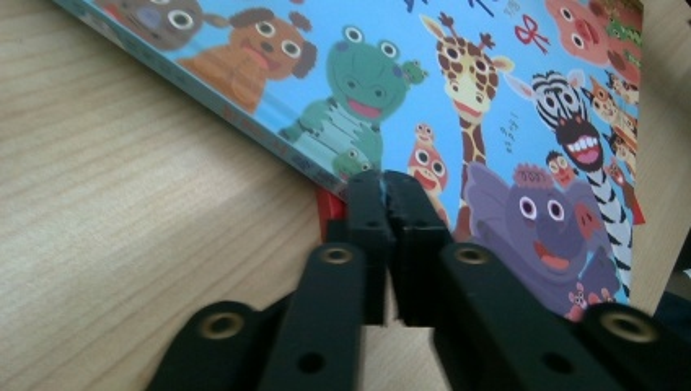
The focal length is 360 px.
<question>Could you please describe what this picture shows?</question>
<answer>A black gripper is positioned over a light wooden surface, in front of a blue book-like item decorated with cartoon animals, with something red underneath it.</answer>
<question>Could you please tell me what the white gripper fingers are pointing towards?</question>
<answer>The gripper fingers are actually black, and they point towards the blue item with cartoon animals.</answer>
<question>Measure the point at column 41, row 39 to the point at column 328, row 202, straight line. Measure in cm. Format: JSON</question>
<answer>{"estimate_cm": 9.8}</answer>
<question>I need to know if the point at column 299, row 39 is closer than 20 cm to the camera. Format: JSON</question>
<answer>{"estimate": true}</answer>
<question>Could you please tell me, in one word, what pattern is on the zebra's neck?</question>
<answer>Stripes</answer>
